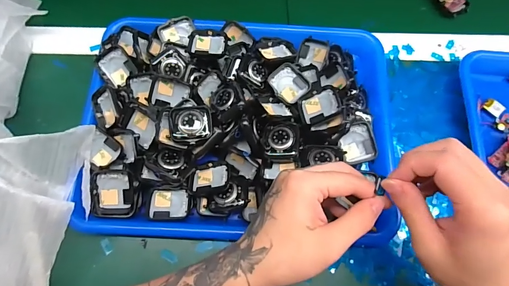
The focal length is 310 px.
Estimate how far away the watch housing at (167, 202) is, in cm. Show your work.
Endpoints: (149, 204), (190, 204)
Actual size ≈ 4.2 cm
Size in the image = 190 - 149 = 41 px
Distance = focal length × actual size / size in the image = 310 × 4.2 / 41 = 31.8 cm
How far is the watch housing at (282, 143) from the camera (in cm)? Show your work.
Endpoints: (279, 121), (279, 161)
Actual size ≈ 4.1 cm
Size in the image = 161 - 121 = 40 px
Distance = focal length × actual size / size in the image = 310 × 4.1 / 40 = 31.8 cm
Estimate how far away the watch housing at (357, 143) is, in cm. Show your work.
Endpoints: (355, 122), (367, 161)
Actual size ≈ 4.4 cm
Size in the image = √((367 - 355)² + (161 - 122)²) = 41 px
Distance = focal length × actual size / size in the image = 310 × 4.4 / 41 = 33.3 cm
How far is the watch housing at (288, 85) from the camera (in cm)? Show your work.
Endpoints: (275, 69), (299, 98)
Actual size ≈ 4.2 cm
Size in the image = √((299 - 275)² + (98 - 69)²) = 38 px
Distance = focal length × actual size / size in the image = 310 × 4.2 / 38 = 34.3 cm
